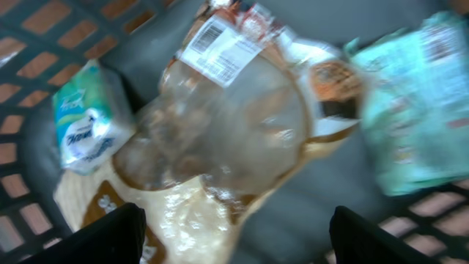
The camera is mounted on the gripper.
**Question:** How far should I advance the hand so its fingertips are level with the pale green packet near (415, 110)?
1: 5.2 cm 2: 8.5 cm 3: 13.8 cm
**Answer:** 2

**Question:** Before approaching the pale green packet near (415, 110), how far must I move horizontally and vertically to be lined up?
1: right by 12.7 cm, up by 1.3 cm 2: left by 12.7 cm, up by 1.3 cm
**Answer:** 1

